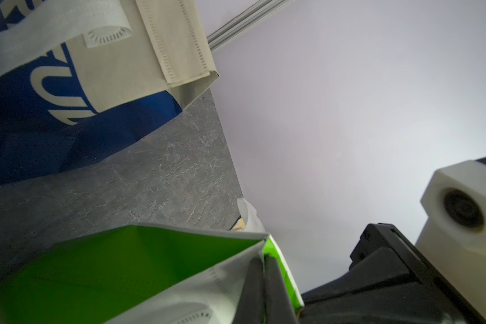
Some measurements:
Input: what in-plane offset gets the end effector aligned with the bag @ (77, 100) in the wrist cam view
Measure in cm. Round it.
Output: The gripper is lined up with the bag @ (77, 100) once it moves 12 centimetres to the left and 7 centimetres up.
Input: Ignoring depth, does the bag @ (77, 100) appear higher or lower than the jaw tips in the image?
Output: In the image, the bag @ (77, 100) appears higher than the jaw tips.
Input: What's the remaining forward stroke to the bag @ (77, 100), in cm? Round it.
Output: Looking down the gripper's axis, the fingertips are behind the bag @ (77, 100) by 7 centimetres.
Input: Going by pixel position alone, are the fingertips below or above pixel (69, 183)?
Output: In the image, the fingertips are below pixel (69, 183).
